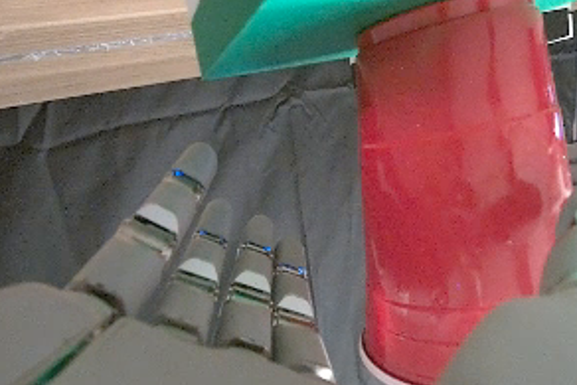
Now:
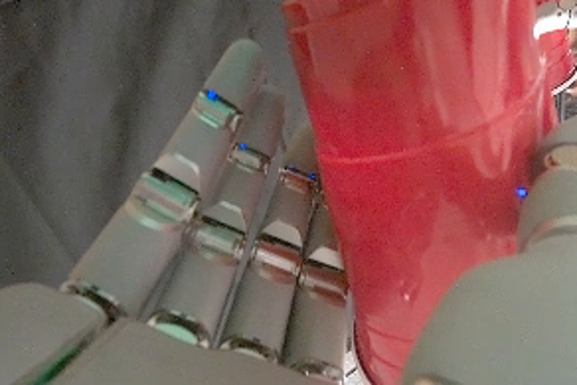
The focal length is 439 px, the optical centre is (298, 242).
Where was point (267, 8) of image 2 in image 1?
[312, 161]
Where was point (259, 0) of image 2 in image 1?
[307, 153]
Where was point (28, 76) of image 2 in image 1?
[109, 185]
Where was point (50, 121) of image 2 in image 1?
[116, 223]
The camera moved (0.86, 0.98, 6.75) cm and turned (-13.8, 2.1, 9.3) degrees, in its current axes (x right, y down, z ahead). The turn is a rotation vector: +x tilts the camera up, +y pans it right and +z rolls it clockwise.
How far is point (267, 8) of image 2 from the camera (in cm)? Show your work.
Match in image 1: (312, 161)
Lens distortion: small, but non-square pixels can throw off triangulation
Depth by eye ≈ 69.7 cm
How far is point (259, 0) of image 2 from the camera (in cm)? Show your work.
Match in image 1: (307, 153)
Lens distortion: small, but non-square pixels can throw off triangulation
Depth by eye ≈ 68.8 cm
